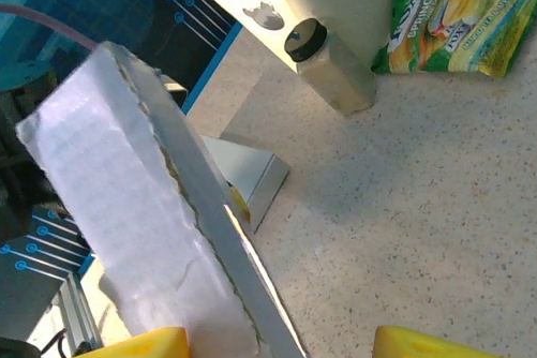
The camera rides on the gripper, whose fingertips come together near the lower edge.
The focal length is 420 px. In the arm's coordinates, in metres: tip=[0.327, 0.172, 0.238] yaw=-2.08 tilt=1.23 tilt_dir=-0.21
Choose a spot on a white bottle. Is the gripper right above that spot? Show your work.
White bottle: pixel (328, 64)
Spot straight below the gripper: (280, 347)
Gap right in the image ~ -0.055 m, after correcting for the viewing angle (in raw pixels, the point is right of the landing spot)
Gap up in the image ~ 0.313 m
Image right, in the arm's axes = (cos(yaw), sin(yaw)) = (cos(-2.08), sin(-2.08)) = (-0.487, -0.873)
Image up, in the arm's axes = (-sin(yaw), cos(yaw)) = (0.873, -0.487)
Move = gap right * image right + gap up * image up = -0.055 * (-0.487, -0.873) + 0.313 * (0.873, -0.487) = (0.300, -0.104) m
Goal = tip + move = (0.327, 0.172) + (0.300, -0.104) = (0.627, 0.068) m
Distance to move = sqrt(0.300**2 + (-0.104)**2) = 0.318 m
Lined up (within 0.02 m)? 0.318 >= 0.02, so no
